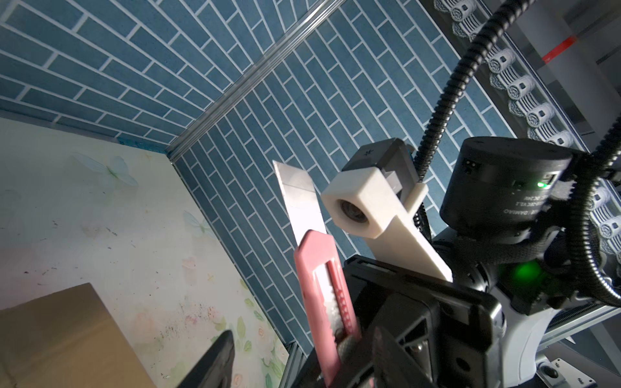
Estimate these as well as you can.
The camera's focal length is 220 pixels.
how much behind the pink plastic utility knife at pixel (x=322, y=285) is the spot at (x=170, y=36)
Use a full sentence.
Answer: Depth-wise, the spot at (x=170, y=36) exceeds the pink plastic utility knife at pixel (x=322, y=285) by 33.8 cm.
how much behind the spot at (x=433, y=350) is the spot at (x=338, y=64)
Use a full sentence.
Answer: Depth-wise, the spot at (x=338, y=64) exceeds the spot at (x=433, y=350) by 50.8 cm.
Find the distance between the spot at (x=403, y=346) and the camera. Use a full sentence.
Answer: The spot at (x=403, y=346) appears at a camera distance of 11.4 cm.
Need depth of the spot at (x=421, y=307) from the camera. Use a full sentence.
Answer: From the lens, the spot at (x=421, y=307) is about 11.8 cm away.
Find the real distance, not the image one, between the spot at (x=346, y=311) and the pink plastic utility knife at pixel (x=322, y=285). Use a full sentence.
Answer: The vector from the spot at (x=346, y=311) to the pink plastic utility knife at pixel (x=322, y=285) has a length of 2.0 cm.
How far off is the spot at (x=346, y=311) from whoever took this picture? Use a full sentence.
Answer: The spot at (x=346, y=311) appears at a camera distance of 11.8 cm.
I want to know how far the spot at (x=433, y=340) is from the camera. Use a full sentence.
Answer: The camera depth at the spot at (x=433, y=340) is 12.2 cm.
